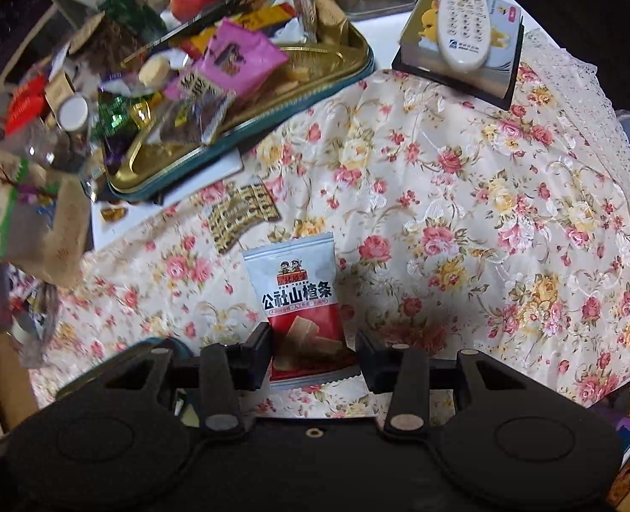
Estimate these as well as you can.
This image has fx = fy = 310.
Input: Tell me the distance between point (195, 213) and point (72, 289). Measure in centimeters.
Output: approx. 24 centimeters
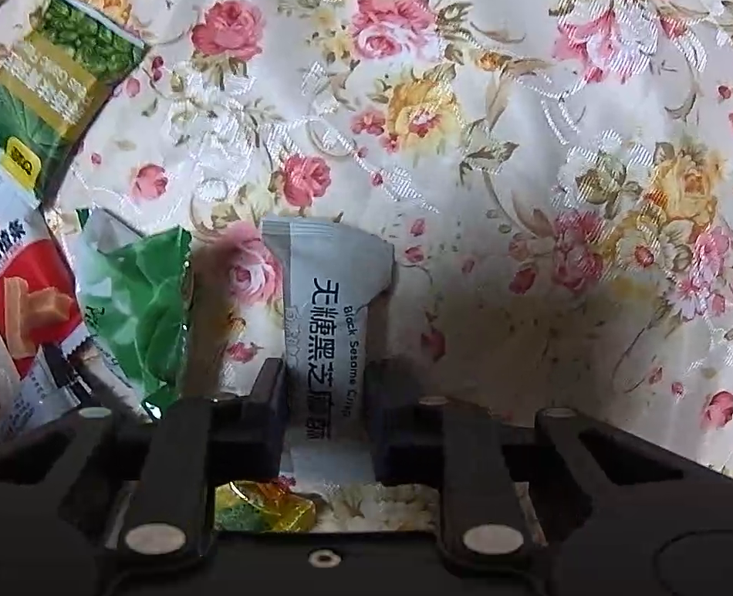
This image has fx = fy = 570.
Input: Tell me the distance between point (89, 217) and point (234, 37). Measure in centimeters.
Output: approx. 8 centimeters
